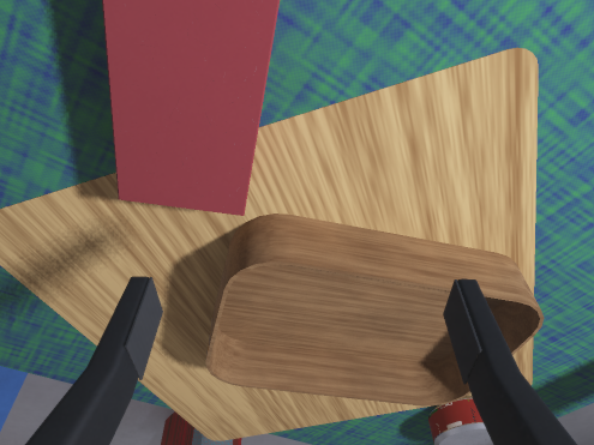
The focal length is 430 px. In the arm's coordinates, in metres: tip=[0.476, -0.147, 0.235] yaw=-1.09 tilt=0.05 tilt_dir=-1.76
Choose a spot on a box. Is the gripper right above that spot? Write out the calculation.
Box: pixel (189, 47)
Going straight down, the gripper lands at: (294, 86)
Gap right in the image ≈ -0.047 m
Gap up in the image ≈ 0.037 m
Image right, in the arm's axes = (cos(yaw), sin(yaw)) = (cos(-1.09), sin(-1.09)) = (0.462, -0.887)
Image up, in the arm's axes = (-sin(yaw), cos(yaw)) = (0.887, 0.462)
Move = gap right · image right + gap up · image up = -0.047 · (0.462, -0.887) + 0.037 · (0.887, 0.462) = (0.011, 0.059) m
Target = tip + move = (0.476, -0.147) + (0.011, 0.059) = (0.487, -0.088) m
Distance to move = √(0.011² + 0.059²) = 0.060 m
Lined up (within 0.02 m)? 0.060 ≥ 0.02, so no
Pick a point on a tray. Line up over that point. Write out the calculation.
Tray: pixel (351, 313)
Going straight down, the gripper lands at: (294, 86)
Gap right in the image ≈ 0.046 m
Gap up in the image ≈ -0.210 m
Image right, in the arm's axes = (cos(yaw), sin(yaw)) = (cos(-1.09), sin(-1.09)) = (0.462, -0.887)
Image up, in the arm's axes = (-sin(yaw), cos(yaw)) = (0.887, 0.462)
Move = gap right · image right + gap up · image up = 0.046 · (0.462, -0.887) + (-0.210) · (0.887, 0.462) = (-0.165, -0.138) m
Target = tip + move = (0.476, -0.147) + (-0.165, -0.138) = (0.311, -0.285) m
Distance to move = √((-0.165)² + (-0.138)²) = 0.215 m
Lined up to begin with (within 0.02 m)? 0.215 ≥ 0.02, so no
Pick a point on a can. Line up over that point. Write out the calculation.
Can: pixel (460, 428)
Going straight down, the gripper lands at: (294, 86)
Gap right in the image ≈ 0.172 m
Gap up in the image ≈ -0.380 m
Image right, in the arm's axes = (cos(yaw), sin(yaw)) = (cos(-1.09), sin(-1.09)) = (0.462, -0.887)
Image up, in the arm's axes = (-sin(yaw), cos(yaw)) = (0.887, 0.462)
Move = gap right · image right + gap up · image up = 0.172 · (0.462, -0.887) + (-0.380) · (0.887, 0.462) = (-0.258, -0.328) m
Target = tip + move = (0.476, -0.147) + (-0.258, -0.328) = (0.218, -0.475) m
Distance to move = √((-0.258)² + (-0.328)²) = 0.417 m
Lined up to begin with (within 0.02 m)? 0.417 ≥ 0.02, so no
